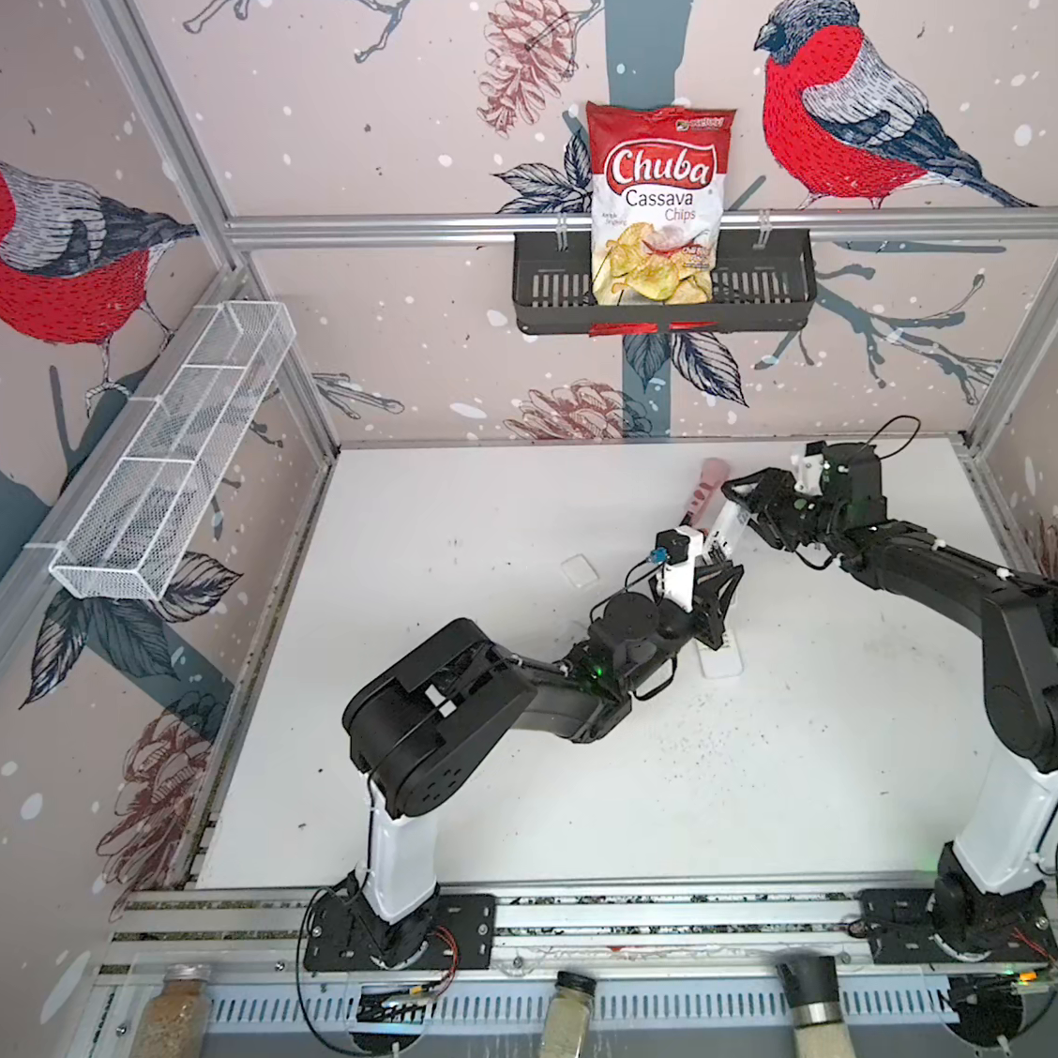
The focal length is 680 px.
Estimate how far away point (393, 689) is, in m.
0.52
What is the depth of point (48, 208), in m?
0.69
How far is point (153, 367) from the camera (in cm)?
82.4
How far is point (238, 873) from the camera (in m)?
0.79
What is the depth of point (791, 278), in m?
0.96
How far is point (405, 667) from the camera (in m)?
0.53
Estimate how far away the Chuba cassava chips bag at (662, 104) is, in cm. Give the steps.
True span ~ 18.6 cm
Edge pixels: (587, 100), (737, 109)
Span in the image = sqrt((737 - 587)**2 + (109 - 100)**2) = 150 px
Distance = focal length * true span / span in the image = 680 * 18.6 / 150 = 84.3 cm
